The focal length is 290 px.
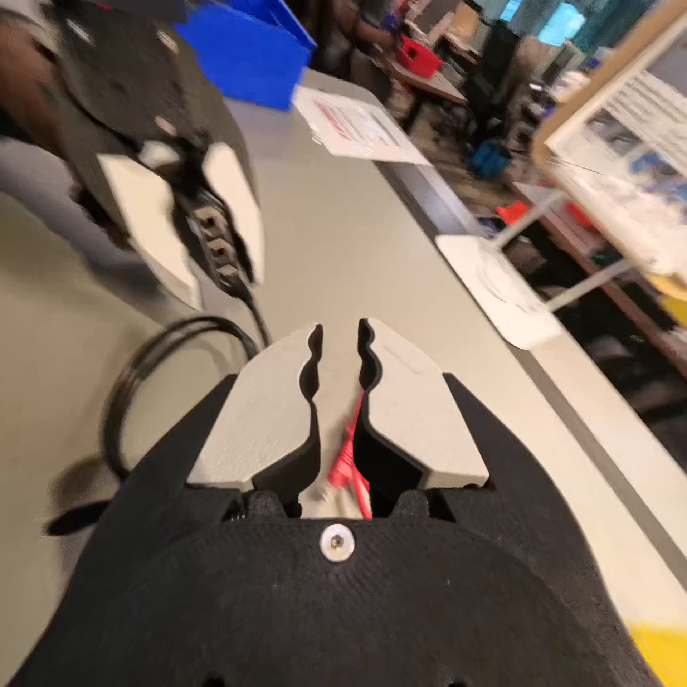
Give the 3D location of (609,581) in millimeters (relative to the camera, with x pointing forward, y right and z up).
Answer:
(289, 266, -238)

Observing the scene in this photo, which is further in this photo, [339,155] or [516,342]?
[339,155]

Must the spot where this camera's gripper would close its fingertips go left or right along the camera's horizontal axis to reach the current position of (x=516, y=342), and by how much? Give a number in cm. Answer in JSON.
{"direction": "right", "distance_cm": 26.2}

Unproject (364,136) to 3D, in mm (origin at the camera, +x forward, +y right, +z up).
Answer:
(600, 44, 431)

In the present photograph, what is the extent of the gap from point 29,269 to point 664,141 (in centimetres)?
68.4

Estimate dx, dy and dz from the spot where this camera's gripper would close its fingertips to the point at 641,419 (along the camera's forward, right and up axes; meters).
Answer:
(1.377, 1.576, -0.410)

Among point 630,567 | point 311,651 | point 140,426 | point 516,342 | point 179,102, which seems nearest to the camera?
point 311,651

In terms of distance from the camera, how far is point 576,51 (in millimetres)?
2630

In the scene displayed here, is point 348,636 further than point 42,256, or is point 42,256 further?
point 42,256

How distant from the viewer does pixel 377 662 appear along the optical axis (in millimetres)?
38

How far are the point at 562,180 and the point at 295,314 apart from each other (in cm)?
44.9

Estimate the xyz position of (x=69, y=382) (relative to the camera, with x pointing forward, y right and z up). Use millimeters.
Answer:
(199, -189, -27)

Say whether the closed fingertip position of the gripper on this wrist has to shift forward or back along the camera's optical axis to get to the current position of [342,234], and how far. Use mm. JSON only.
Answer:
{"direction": "forward", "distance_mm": 261}

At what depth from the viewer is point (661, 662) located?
0.751ft

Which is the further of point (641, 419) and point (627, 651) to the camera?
point (641, 419)

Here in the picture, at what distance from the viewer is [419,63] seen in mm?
1986

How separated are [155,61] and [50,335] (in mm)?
190

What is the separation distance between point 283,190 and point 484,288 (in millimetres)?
347

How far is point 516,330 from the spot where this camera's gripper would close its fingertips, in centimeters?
41.0

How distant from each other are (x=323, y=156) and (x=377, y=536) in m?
0.57

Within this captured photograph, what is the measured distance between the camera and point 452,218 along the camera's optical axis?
572mm

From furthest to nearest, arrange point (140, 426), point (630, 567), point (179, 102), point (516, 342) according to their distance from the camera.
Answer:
1. point (516, 342)
2. point (630, 567)
3. point (140, 426)
4. point (179, 102)

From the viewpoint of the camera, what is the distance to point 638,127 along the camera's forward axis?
37.3 cm

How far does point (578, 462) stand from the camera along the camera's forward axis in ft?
1.18

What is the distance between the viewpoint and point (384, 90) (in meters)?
2.04

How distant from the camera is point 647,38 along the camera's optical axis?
36.5 cm

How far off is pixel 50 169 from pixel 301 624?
41.4 centimetres
